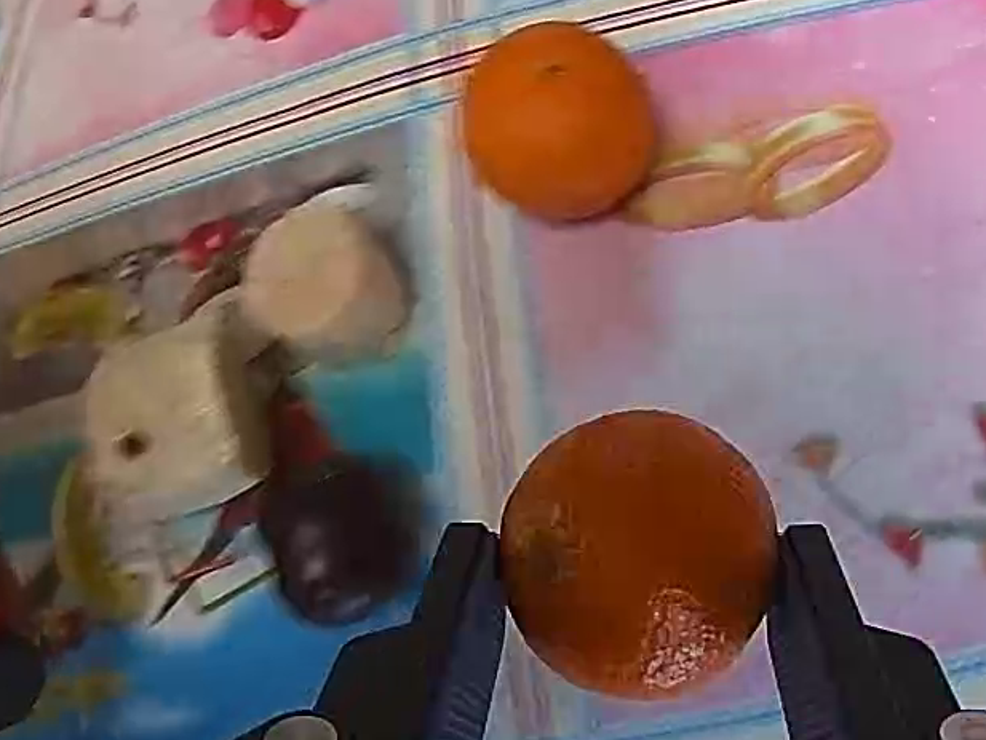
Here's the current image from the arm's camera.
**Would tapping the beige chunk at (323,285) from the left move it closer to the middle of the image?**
Yes.

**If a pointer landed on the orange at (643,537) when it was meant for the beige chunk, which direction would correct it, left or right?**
Left.

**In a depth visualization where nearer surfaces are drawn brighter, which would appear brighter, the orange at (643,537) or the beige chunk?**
The orange.

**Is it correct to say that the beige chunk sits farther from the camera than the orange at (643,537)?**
Yes.

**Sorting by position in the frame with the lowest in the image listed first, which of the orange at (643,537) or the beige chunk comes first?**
The orange.

